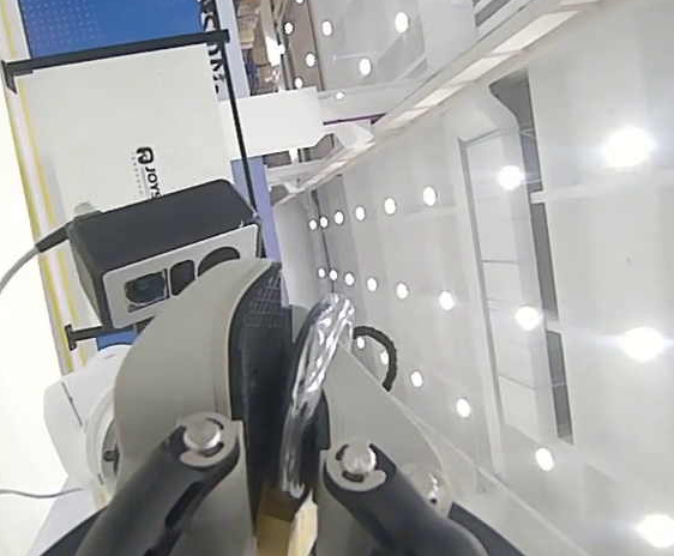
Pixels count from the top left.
Q: Need depth of pixel 469,223 from the camera. Give it in cm. Spell it out.
A: Seven hundred nineteen centimetres
Q: Need depth of pixel 618,235 from the camera. Give it in cm. Spell it out.
A: Five hundred sixty-one centimetres
Q: Need depth of pixel 160,175 from the camera. Give it in cm. Spell it out.
A: Three hundred nineteen centimetres
Q: Need depth of pixel 192,41 from the camera. Give it in cm. Spell it out.
A: Three hundred eighteen centimetres
Q: Need depth of pixel 194,106 from the camera. Give it in cm. Spell it out.
A: Three hundred twenty centimetres
Q: Need depth of pixel 467,312 from the camera. Give it in cm. Spell it out.
A: Seven hundred fifty-five centimetres
Q: Depth to pixel 367,286, please. Give it in cm. Spell it out.
A: Eight hundred ninety-three centimetres
